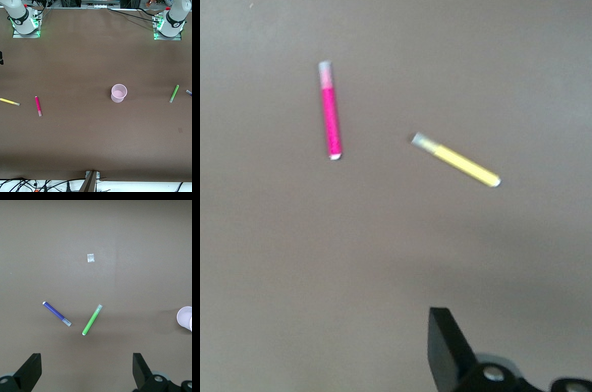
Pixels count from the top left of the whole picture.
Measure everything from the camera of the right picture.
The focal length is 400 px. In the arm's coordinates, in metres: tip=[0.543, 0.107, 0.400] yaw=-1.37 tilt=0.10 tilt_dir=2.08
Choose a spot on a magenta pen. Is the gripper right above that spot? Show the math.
Magenta pen: pixel (331, 110)
Spot straight below the gripper: (359, 174)
Error right in the picture ≈ -0.038 m
Error up in the picture ≈ 0.090 m
Picture right, in the arm's axes = (cos(yaw), sin(yaw)) = (cos(-1.37), sin(-1.37)) = (0.199, -0.980)
Picture up, in the arm's axes = (-sin(yaw), cos(yaw)) = (0.980, 0.199)
Move = error right * picture right + error up * picture up = -0.038 * (0.199, -0.980) + 0.090 * (0.980, 0.199) = (0.081, 0.055) m
Goal = tip + move = (0.543, 0.107) + (0.081, 0.055) = (0.624, 0.162) m
Distance to move = sqrt(0.081^2 + 0.055^2) = 0.098 m
Lined up (within 0.02 m)? 0.098 >= 0.02, so no
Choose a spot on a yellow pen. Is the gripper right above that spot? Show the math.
Yellow pen: pixel (457, 160)
Spot straight below the gripper: (359, 174)
Error right in the picture ≈ 0.135 m
Error up in the picture ≈ 0.021 m
Picture right, in the arm's axes = (cos(yaw), sin(yaw)) = (cos(-1.37), sin(-1.37)) = (0.199, -0.980)
Picture up, in the arm's axes = (-sin(yaw), cos(yaw)) = (0.980, 0.199)
Move = error right * picture right + error up * picture up = 0.135 * (0.199, -0.980) + 0.021 * (0.980, 0.199) = (0.047, -0.128) m
Goal = tip + move = (0.543, 0.107) + (0.047, -0.128) = (0.590, -0.021) m
Distance to move = sqrt(0.047^2 + (-0.128)^2) = 0.136 m
Lined up (within 0.02 m)? 0.136 >= 0.02, so no
